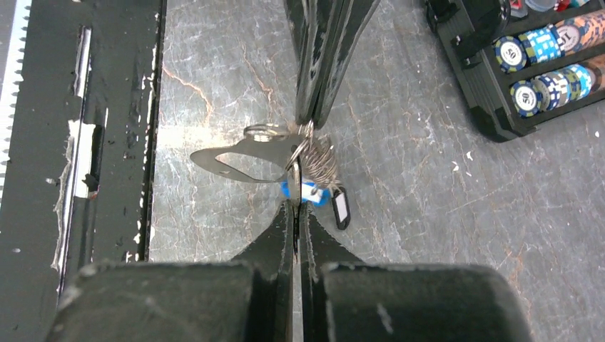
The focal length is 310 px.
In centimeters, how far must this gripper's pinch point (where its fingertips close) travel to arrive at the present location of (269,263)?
7.4

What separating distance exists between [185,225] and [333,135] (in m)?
0.177

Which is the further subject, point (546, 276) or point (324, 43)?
point (546, 276)

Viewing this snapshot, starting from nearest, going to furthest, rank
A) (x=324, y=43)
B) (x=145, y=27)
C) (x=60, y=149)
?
(x=324, y=43), (x=60, y=149), (x=145, y=27)

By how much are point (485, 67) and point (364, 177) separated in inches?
6.69

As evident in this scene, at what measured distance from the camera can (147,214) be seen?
0.947 ft

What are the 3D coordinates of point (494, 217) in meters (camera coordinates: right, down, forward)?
(0.227, 0.054, 0.359)

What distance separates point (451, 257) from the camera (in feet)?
1.118

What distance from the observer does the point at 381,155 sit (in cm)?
34.3

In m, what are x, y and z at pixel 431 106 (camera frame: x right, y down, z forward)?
(0.155, -0.078, 0.366)

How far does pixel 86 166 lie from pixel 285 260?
0.283 metres

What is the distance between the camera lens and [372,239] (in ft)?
1.071

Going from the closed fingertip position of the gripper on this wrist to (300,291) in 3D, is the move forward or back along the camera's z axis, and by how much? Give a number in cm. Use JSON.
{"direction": "back", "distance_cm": 10.6}

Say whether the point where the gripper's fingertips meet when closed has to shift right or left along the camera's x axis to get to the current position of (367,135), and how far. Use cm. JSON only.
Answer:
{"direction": "right", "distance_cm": 7.5}

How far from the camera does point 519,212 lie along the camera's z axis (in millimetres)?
367

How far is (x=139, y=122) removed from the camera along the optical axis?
0.983ft

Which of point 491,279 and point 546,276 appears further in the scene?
point 546,276

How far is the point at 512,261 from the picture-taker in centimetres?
35.5

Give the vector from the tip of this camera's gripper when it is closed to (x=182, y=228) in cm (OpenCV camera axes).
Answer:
(-11.1, 3.7, 14.3)

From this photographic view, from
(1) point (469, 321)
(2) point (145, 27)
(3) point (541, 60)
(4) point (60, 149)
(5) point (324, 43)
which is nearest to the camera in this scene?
(1) point (469, 321)

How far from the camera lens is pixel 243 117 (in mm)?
320

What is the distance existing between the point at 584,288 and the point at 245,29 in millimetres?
500

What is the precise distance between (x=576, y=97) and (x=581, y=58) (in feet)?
0.188

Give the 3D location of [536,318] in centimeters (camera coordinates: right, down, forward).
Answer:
(26.9, 16.8, 34.9)

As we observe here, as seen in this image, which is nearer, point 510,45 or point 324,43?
point 324,43

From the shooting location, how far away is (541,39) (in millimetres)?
336

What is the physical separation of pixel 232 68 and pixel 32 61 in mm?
184
